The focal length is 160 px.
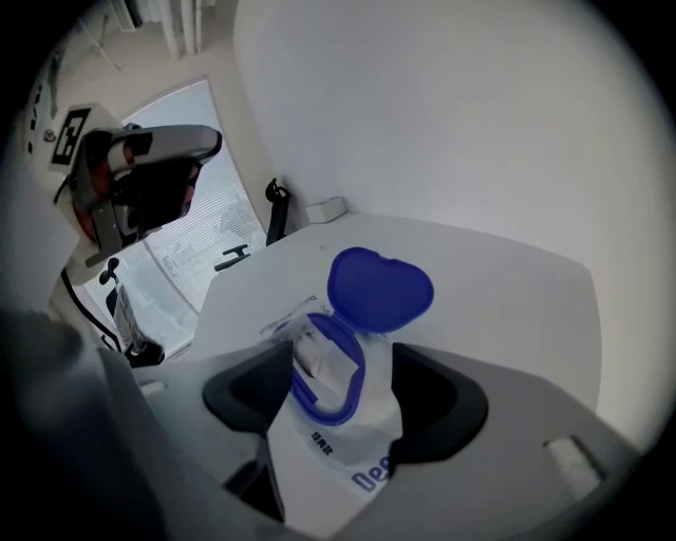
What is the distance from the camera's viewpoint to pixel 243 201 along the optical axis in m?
1.229

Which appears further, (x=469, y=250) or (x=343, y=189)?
(x=343, y=189)

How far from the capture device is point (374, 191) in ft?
1.530

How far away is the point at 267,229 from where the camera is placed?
1418mm

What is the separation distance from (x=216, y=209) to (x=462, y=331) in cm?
166.5

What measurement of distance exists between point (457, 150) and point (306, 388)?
419 mm

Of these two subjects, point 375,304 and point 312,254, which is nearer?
point 375,304

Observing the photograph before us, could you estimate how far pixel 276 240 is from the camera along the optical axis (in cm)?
108.6

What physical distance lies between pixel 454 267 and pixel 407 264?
0.151 meters

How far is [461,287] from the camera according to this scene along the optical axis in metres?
0.190

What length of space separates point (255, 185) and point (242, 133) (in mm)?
490

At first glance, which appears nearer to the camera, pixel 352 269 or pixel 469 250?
pixel 352 269

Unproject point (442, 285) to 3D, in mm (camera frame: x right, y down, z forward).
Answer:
(144, 28, 205)

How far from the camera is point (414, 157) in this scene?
0.305 meters

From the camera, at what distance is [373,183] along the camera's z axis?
0.451 metres

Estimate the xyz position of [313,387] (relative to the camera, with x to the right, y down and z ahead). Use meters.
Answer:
(-0.023, 0.097, 0.109)

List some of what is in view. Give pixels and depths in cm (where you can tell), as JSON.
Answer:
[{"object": "folded wipe", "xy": [316, 357], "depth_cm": 12.4}, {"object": "lid", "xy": [380, 288], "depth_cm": 14.1}, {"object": "pack", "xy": [338, 449]}]

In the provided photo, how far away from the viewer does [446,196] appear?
0.297 metres
